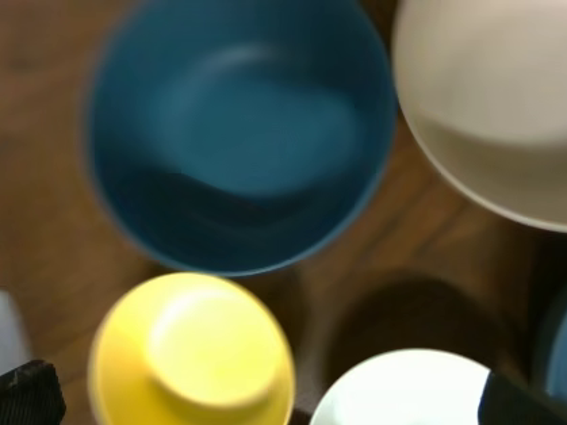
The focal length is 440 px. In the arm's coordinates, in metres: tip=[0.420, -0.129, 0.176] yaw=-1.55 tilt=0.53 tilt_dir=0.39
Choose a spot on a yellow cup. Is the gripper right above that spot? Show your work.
Yellow cup: at (191, 371)
Where the gripper would land: (324, 315)
Offset right in the picture ≈ -0.087 m
Offset up in the picture ≈ -0.039 m
Picture right, in the arm's axes = (cos(yaw), sin(yaw)) = (cos(-1.55), sin(-1.55)) = (0.021, -1.000)
Picture up, in the arm's axes = (-sin(yaw), cos(yaw)) = (1.000, 0.021)
Move = offset right · picture right + offset up · picture up = -0.087 · (0.021, -1.000) + (-0.039) · (1.000, 0.021) = (-0.041, 0.086) m
Target = tip + move = (0.420, -0.129) + (-0.041, 0.086) = (0.379, -0.043) m
Distance to move = √((-0.041)² + 0.086²) = 0.095 m
Lined up (within 0.02 m)? 0.095 ≥ 0.02, so no
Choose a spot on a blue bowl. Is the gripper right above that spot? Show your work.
Blue bowl: at (242, 129)
Where the gripper would land: (324, 315)
Offset right in the picture ≈ -0.052 m
Offset up in the picture ≈ 0.119 m
Picture right, in the arm's axes = (cos(yaw), sin(yaw)) = (cos(-1.55), sin(-1.55)) = (0.021, -1.000)
Picture up, in the arm's axes = (-sin(yaw), cos(yaw)) = (1.000, 0.021)
Move = offset right · picture right + offset up · picture up = -0.052 · (0.021, -1.000) + 0.119 · (1.000, 0.021) = (0.118, 0.054) m
Target = tip + move = (0.420, -0.129) + (0.118, 0.054) = (0.538, -0.075) m
Distance to move = √(0.118² + 0.054²) = 0.130 m
Lined up (within 0.02 m)? 0.130 ≥ 0.02, so no
